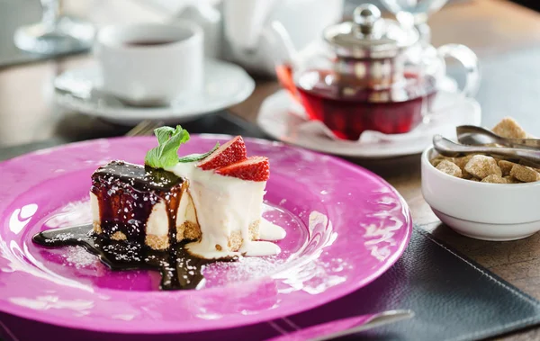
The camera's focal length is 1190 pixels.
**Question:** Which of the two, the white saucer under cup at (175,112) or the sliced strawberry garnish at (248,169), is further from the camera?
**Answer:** The white saucer under cup

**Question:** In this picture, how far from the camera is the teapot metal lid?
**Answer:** 931 mm

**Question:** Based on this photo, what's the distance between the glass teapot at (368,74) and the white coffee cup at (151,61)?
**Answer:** 181 mm

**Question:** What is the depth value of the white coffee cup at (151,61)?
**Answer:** 980 mm

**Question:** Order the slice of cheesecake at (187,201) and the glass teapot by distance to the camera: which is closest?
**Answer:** The slice of cheesecake

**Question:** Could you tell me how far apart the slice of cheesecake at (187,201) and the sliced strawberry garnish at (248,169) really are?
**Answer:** 47 mm

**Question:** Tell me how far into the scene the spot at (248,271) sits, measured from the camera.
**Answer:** 744 mm

